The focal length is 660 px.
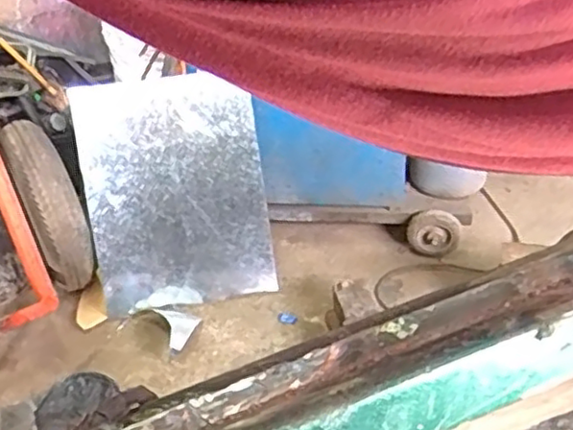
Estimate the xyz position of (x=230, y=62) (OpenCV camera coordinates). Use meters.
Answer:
(-0.021, -0.057, 0.247)

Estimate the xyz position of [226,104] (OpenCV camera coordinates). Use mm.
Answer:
(-160, -296, 1751)

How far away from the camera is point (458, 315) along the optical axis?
0.249 metres

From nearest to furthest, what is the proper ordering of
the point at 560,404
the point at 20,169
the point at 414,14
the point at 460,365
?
the point at 414,14, the point at 460,365, the point at 560,404, the point at 20,169

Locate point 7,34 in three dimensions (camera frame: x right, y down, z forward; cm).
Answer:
(-98.5, -63.8, 228.6)

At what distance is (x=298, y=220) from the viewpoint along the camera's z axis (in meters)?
2.012

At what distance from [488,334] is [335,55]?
0.113 meters

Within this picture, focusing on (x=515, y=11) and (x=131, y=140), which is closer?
(x=515, y=11)

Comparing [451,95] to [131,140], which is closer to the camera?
[451,95]

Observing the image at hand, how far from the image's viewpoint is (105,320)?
6.093 feet

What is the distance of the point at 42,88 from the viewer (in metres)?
2.173

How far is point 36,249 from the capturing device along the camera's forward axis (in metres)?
1.600

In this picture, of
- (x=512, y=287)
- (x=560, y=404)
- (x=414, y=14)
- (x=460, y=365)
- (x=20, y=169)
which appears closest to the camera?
(x=414, y=14)

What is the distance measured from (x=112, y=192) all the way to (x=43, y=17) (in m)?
1.032

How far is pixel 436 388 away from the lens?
23.3 cm

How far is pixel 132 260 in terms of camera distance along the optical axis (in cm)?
182.9

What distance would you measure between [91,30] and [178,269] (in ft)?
3.640

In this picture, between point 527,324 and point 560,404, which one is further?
point 560,404

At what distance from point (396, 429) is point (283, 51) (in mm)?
140

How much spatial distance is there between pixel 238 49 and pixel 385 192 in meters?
1.669

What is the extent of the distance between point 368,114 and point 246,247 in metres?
1.592

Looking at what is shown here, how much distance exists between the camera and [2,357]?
1772 mm

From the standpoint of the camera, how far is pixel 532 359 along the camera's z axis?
24.4cm
